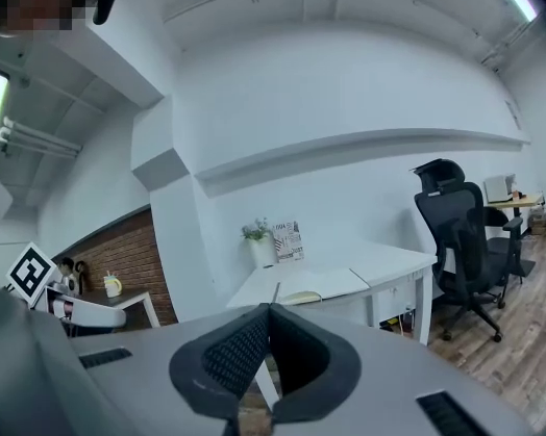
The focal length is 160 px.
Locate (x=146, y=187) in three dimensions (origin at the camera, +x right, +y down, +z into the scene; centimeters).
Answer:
(-96.3, -24.2, 99.8)

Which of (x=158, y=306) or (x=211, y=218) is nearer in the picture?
(x=211, y=218)

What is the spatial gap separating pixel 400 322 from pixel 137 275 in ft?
7.941

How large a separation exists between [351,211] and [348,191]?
141 millimetres

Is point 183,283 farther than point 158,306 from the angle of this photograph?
No

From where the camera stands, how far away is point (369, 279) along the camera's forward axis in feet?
1.487

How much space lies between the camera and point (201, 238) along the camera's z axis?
945 millimetres

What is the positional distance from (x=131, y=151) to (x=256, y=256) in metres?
1.218

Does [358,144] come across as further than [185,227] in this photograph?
Yes

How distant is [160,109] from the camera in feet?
2.891

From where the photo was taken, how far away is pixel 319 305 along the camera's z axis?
414 millimetres

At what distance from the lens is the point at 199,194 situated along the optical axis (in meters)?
1.030

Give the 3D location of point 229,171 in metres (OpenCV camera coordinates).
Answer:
(-0.315, -0.346, 1.111)

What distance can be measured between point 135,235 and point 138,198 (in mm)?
420

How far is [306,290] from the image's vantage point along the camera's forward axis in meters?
0.474

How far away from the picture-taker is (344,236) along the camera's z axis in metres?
1.034

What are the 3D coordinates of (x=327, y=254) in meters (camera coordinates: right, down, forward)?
(0.348, 0.230, 0.955)

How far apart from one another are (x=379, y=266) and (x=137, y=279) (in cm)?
197.9

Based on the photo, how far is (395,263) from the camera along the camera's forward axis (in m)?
0.507

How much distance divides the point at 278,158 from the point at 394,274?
0.981 m

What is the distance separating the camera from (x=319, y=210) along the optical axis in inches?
41.84
